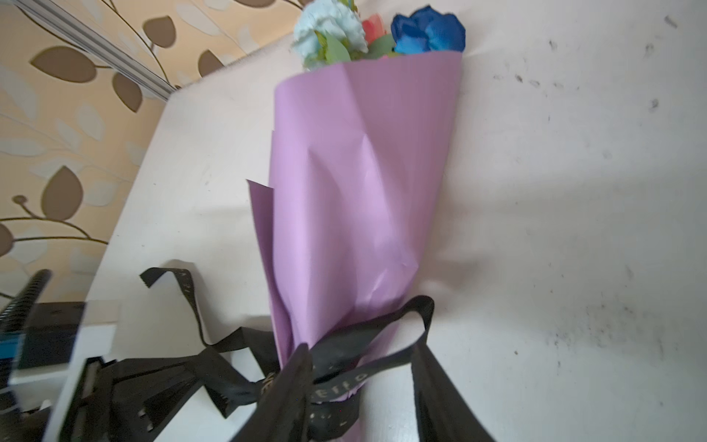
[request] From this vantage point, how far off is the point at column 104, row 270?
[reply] 20.3 inches.
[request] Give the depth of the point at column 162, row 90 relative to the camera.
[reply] 26.9 inches.
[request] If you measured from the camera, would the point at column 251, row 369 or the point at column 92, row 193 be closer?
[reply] The point at column 251, row 369.
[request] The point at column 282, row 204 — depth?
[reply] 5.9 inches.
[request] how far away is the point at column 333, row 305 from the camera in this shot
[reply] 6.5 inches.
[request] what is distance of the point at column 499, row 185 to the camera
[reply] 8.1 inches.
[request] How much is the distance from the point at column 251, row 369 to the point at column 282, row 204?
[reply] 8.2 inches.
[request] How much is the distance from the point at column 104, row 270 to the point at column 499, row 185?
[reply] 28.8 inches.
